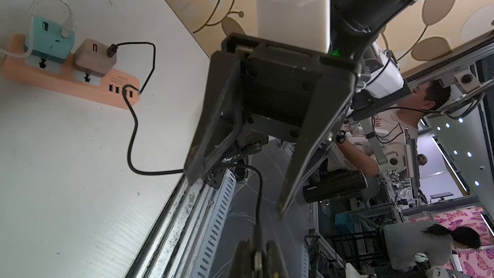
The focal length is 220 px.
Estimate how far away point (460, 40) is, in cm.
58.8
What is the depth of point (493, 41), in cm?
55.7
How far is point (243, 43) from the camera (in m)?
0.168
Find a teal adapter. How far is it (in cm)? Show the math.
Position in the image: (52, 47)
Endpoints: (44, 58), (56, 22)
Apparent size = √((56 − 44)² + (58 − 22)²) = 38 px
True size ≈ 4.6 cm
Distance = focal length × true size ÷ apparent size = 220 × 4.6 ÷ 38 = 26.6 cm
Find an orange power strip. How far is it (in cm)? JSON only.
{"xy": [59, 80], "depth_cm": 30.1}
